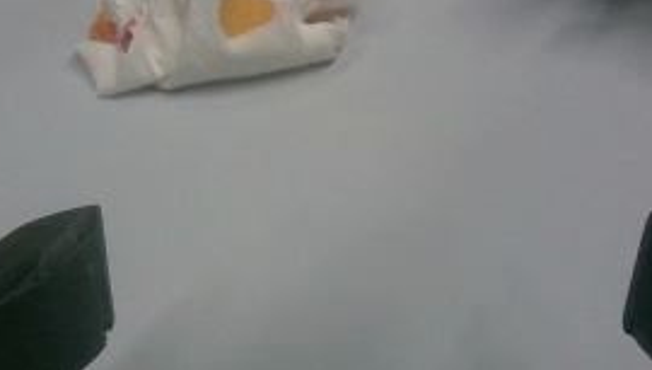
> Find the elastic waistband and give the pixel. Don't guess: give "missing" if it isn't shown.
missing
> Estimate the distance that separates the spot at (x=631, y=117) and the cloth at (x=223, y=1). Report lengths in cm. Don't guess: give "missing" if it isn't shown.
19.7 centimetres
